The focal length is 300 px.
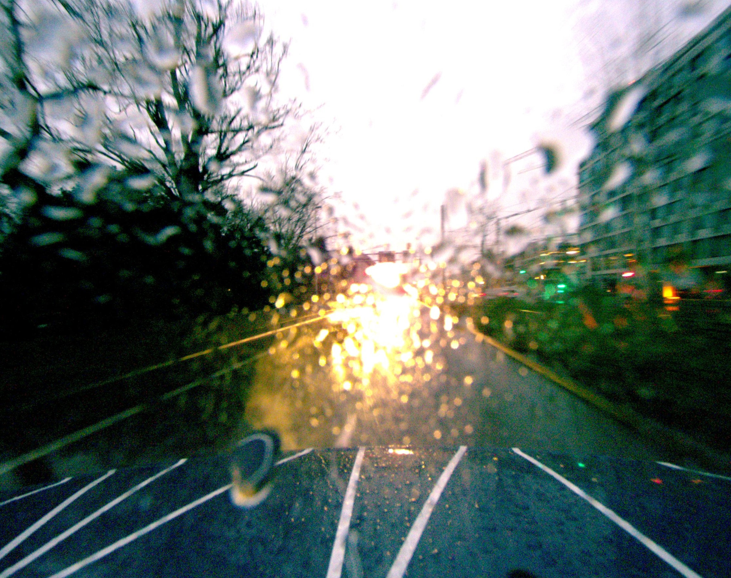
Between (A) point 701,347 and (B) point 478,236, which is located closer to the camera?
(A) point 701,347

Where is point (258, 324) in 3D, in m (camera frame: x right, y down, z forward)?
(-4.92, 1.63, 13.49)

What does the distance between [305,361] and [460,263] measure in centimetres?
2041

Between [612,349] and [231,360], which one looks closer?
[612,349]

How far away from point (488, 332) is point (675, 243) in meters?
48.4

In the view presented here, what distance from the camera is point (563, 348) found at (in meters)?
7.43

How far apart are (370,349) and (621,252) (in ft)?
201

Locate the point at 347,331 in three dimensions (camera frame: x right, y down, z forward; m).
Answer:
(-0.72, 1.67, 11.56)

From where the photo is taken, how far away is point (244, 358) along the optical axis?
1218cm

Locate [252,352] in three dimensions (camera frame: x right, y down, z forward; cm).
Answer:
(-493, 275, 1290)

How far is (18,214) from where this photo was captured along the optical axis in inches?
273

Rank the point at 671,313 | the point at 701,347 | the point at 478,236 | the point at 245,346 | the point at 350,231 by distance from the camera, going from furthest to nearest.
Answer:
1. the point at 350,231
2. the point at 671,313
3. the point at 478,236
4. the point at 245,346
5. the point at 701,347

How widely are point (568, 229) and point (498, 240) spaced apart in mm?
18353

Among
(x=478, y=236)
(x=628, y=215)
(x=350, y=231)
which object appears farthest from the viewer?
(x=628, y=215)

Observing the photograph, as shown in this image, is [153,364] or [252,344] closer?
[153,364]

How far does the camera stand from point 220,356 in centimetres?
1061

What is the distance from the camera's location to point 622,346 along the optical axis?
7.49 meters

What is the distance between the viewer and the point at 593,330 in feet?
33.7

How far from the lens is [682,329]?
994 centimetres

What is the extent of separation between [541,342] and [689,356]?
272cm

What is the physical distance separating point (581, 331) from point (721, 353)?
410 cm

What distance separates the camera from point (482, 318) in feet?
47.8

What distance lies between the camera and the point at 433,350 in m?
8.29
